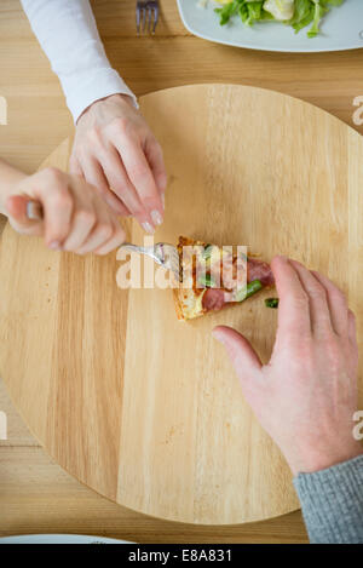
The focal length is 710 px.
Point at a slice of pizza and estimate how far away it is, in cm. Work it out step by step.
Pixel: (215, 277)
Edge pixels: (173, 290), (271, 271)
Size in pixels = √((271 - 173)² + (290 - 271)²) = 100 px
Real size ≈ 12.5 cm
Depth = focal length × real size / size in pixels = 710 × 12.5 / 100 = 88.8 cm
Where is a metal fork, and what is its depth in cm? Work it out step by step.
Pixel: (159, 254)
Edge pixels: (124, 242), (179, 263)
Size in pixels = √((179 - 124)² + (263 - 242)²) = 59 px
Real size ≈ 7.4 cm
Depth = focal length × real size / size in pixels = 710 × 7.4 / 59 = 89.1 cm
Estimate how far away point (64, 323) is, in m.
0.88
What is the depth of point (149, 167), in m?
0.86
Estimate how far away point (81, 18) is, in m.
0.94
